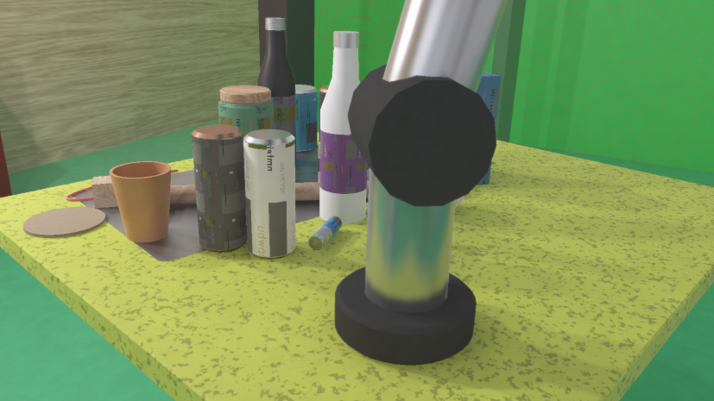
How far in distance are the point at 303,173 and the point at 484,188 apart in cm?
28.3

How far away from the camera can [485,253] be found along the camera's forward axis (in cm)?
66.7

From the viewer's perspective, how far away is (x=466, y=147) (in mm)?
417

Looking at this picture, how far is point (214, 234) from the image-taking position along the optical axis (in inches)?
25.23

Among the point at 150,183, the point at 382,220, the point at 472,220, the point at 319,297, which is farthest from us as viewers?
the point at 472,220

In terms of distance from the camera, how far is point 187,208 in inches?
30.55

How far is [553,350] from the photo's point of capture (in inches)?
19.32

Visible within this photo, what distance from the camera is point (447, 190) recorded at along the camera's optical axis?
0.426 m

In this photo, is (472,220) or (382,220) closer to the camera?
(382,220)

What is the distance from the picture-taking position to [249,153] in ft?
1.972

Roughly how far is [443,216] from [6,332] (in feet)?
5.226

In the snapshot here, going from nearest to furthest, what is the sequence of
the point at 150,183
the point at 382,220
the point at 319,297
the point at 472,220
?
the point at 382,220, the point at 319,297, the point at 150,183, the point at 472,220

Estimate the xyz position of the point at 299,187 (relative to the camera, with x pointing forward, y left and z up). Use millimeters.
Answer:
(799, 79, 18)

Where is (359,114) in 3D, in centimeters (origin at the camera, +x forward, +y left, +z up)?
(45.2, -0.2, 6.7)

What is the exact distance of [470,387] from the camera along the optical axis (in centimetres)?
44.3

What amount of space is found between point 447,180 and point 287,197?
0.792ft

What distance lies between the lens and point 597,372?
464mm

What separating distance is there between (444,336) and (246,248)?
0.936 feet

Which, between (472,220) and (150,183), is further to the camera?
(472,220)

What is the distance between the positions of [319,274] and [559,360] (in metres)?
0.250

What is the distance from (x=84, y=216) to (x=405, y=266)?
460 millimetres

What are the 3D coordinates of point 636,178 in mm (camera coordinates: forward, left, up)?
(955, -459, 35)
